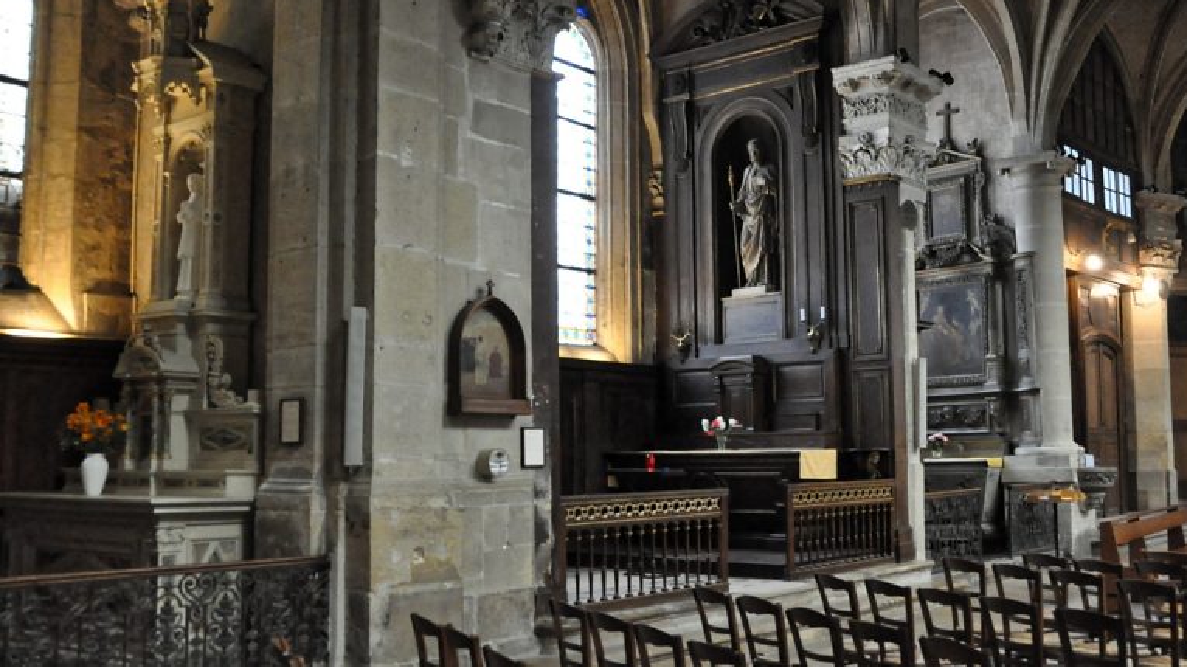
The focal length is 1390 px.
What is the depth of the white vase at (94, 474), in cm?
942.2
